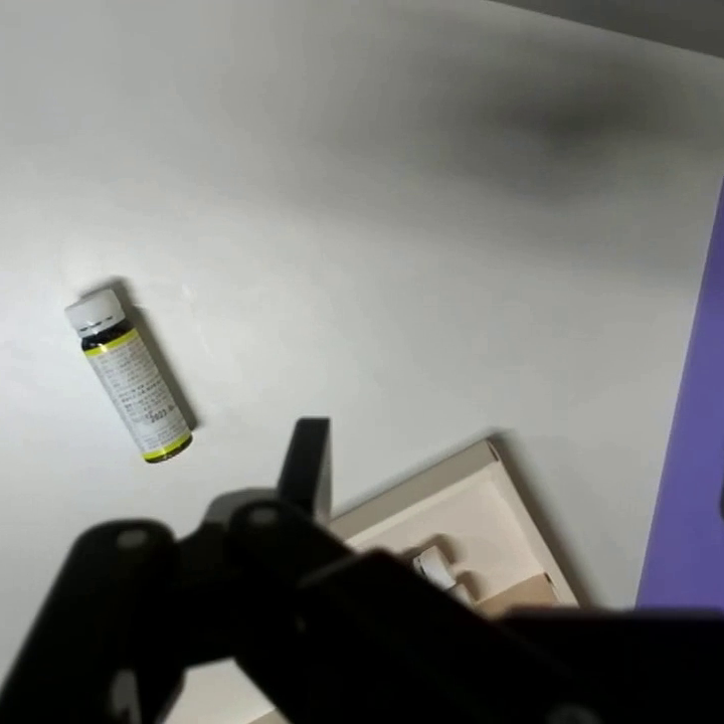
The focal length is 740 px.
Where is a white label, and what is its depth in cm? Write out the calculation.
Position in the image: (121, 360)
Edges: (110, 342), (172, 450)
Size in the image = sqrt((172 - 110)^2 + (450 - 342)^2) = 125 px
Physical size: about 5.5 cm
Depth = focal length * physical size / size in the image = 740 * 5.5 / 125 = 32.6 cm
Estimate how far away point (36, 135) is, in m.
0.305
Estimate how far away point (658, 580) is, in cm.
40.9
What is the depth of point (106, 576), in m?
0.099
